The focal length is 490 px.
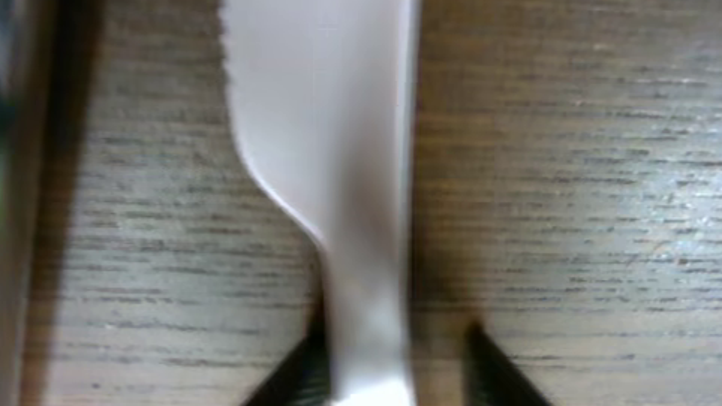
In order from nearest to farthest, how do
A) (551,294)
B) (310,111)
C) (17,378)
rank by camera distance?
(310,111)
(551,294)
(17,378)

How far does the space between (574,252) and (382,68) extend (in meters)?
0.05

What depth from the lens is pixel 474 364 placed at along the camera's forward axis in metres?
0.09

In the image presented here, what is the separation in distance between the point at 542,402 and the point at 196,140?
0.06m

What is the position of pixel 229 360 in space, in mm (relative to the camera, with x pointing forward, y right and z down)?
(104, -27, 32)

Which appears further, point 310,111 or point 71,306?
point 71,306

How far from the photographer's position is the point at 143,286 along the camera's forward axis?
3.59 inches

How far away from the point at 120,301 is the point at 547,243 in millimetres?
78

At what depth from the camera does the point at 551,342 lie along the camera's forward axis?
0.310 ft

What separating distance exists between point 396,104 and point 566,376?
0.07 m

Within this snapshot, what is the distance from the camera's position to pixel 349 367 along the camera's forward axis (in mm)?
98

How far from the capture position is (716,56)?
58mm

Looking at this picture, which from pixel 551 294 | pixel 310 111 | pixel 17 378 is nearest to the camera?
pixel 310 111

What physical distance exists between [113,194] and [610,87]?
7.5 cm

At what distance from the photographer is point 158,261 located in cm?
8.7

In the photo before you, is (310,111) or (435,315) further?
(435,315)

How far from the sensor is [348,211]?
0.07 metres

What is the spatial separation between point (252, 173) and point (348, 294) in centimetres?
2.8

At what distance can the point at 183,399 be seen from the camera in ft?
0.38

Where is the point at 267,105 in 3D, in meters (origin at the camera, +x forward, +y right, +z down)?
(0.065, -0.012, -0.013)

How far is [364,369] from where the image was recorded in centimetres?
9.8

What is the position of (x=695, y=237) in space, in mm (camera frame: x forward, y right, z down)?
(76, 55, 6)
